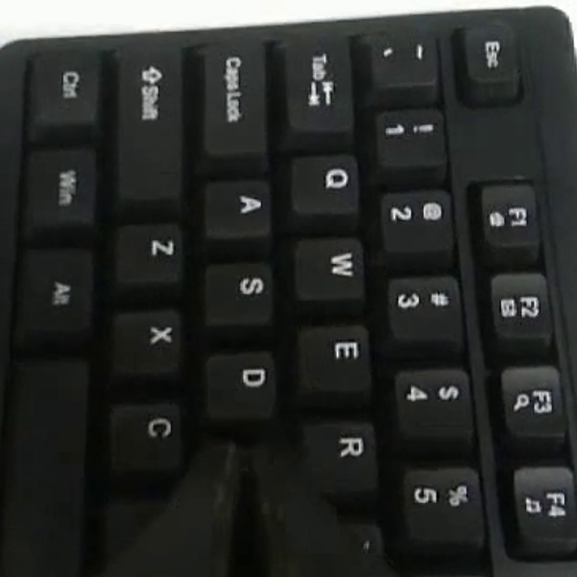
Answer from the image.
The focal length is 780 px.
* **gripper lateral delta to the keyboard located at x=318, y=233 (centimeters):** 1.7 to the right
* **jaw tips to the keyboard forward along the gripper's pointing direction (centimeters):** 5.9
